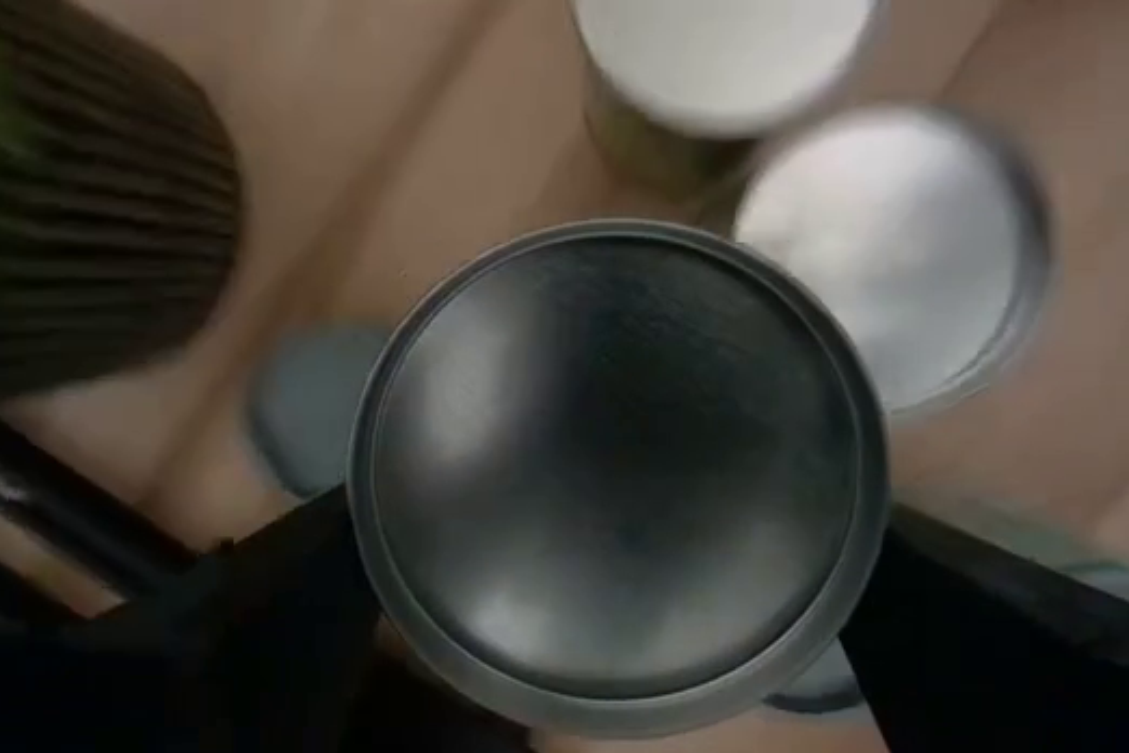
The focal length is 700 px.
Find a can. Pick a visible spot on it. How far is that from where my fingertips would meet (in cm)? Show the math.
Where the fingertips would meet: pixel (615, 518), depth ~ 11.0 cm
Can: pixel (615, 464), depth ~ 8.9 cm
Forward = object depth - fingertip depth = 8.9 - 11.0 = -2.1 cm
Right of the fingertips ~ -0.2 cm
Down from the fingertips ~ -1.0 cm
Distance = sqrt(forward**2 + right**2 + down**2) = sqrt((-2.1)**2 + (-0.2)**2 + (-1.0)**2) = 2.3 cm
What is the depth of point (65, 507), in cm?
26.4
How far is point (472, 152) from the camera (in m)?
0.25
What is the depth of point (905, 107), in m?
0.24
